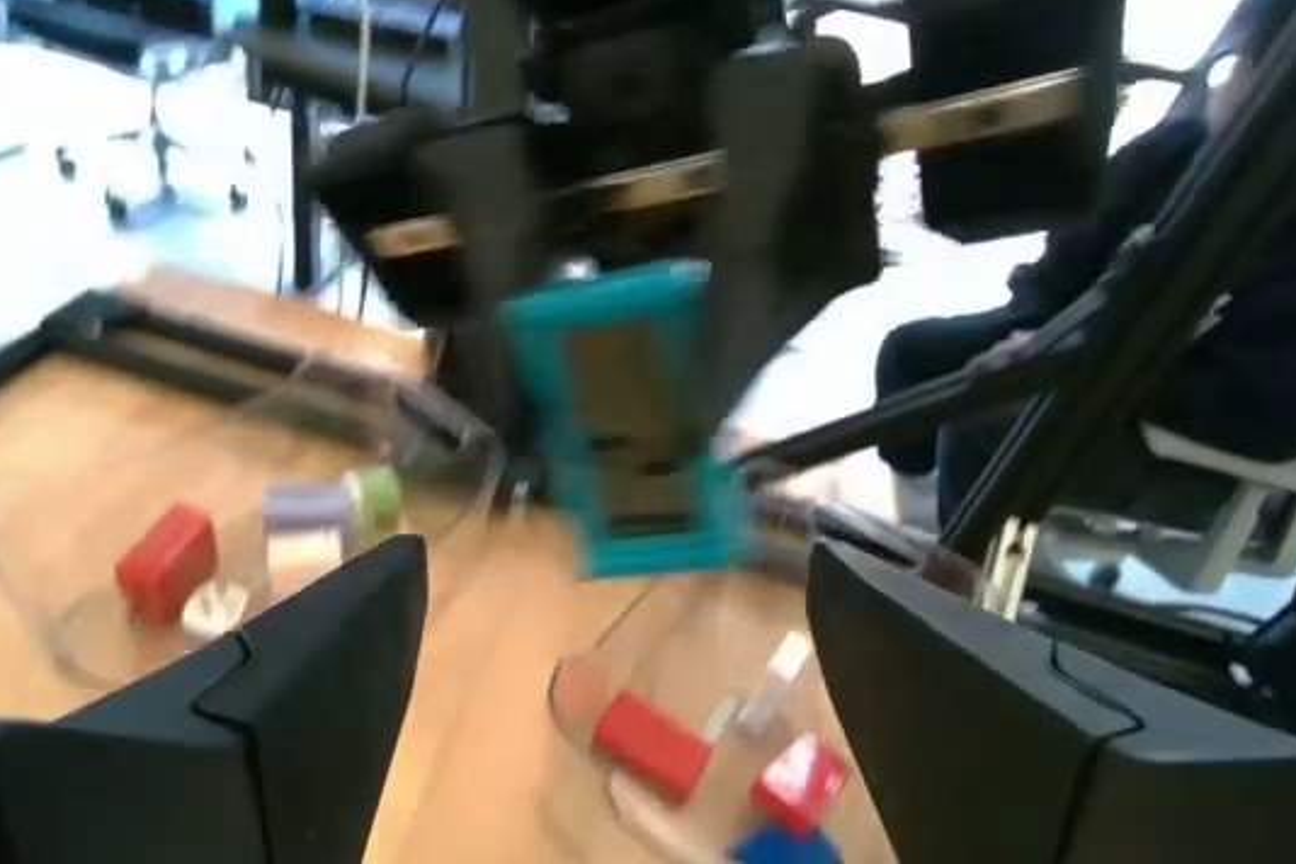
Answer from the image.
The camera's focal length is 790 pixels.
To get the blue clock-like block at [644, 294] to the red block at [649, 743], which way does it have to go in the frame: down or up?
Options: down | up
down

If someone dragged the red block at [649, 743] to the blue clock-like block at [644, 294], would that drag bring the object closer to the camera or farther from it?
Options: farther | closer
closer

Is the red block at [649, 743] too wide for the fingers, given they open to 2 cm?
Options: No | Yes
Yes

